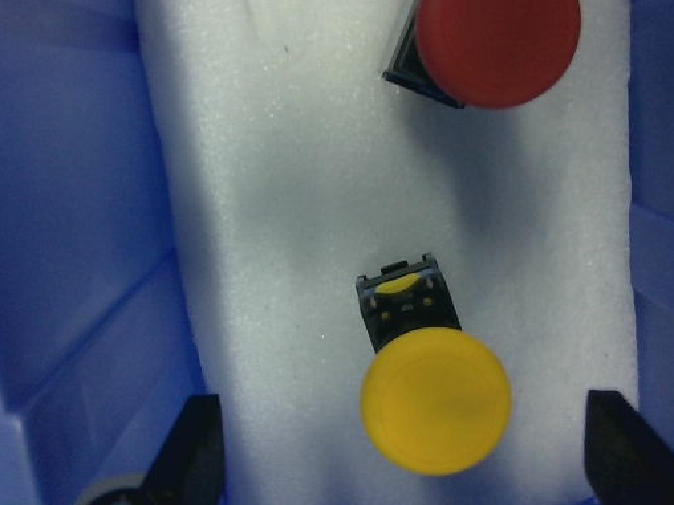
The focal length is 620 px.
delta to the yellow button located at <437, 399> (gripper frame) (millimeters; use signs: + is left and down and forward) = (-9, -7, -8)
left or right the red button located at <502, 21> = right
